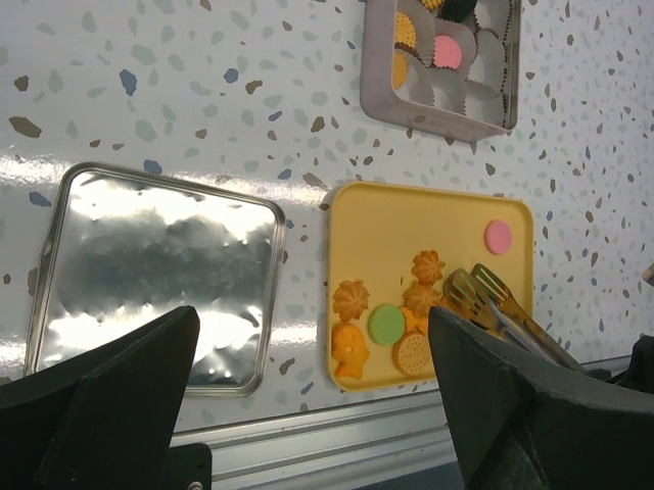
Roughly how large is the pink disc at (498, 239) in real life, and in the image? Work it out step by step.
Physical size ≈ 4.2 cm
Edges: (498, 221), (498, 253)
Apparent size = 253 - 221 = 32 px
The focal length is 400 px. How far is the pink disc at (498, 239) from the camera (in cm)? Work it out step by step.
Depth = focal length · physical size / apparent size = 400 · 4.2 / 32 = 52.5 cm
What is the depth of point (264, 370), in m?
0.38
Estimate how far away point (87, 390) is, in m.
0.08
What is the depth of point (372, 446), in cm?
43.4
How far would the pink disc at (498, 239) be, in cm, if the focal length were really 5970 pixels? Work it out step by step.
Depth = focal length · physical size / apparent size = 5970 · 4.2 / 32 = 783.6 cm
